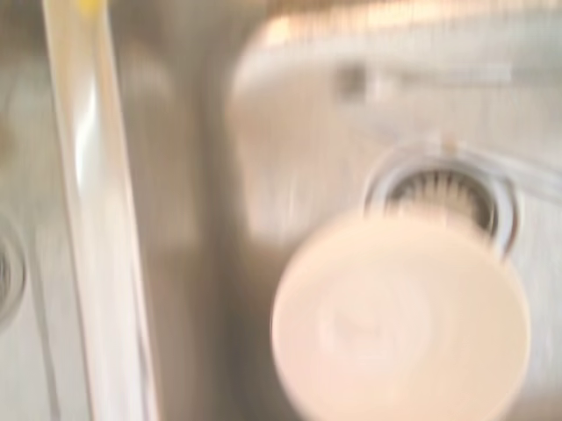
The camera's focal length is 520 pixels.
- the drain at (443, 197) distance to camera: 17.7 in.
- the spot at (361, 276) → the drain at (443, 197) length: 5.5 in.
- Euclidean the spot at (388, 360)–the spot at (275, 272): 5.2 in.
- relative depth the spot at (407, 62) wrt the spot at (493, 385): 4.0 in.
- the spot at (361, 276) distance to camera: 14.0 in.
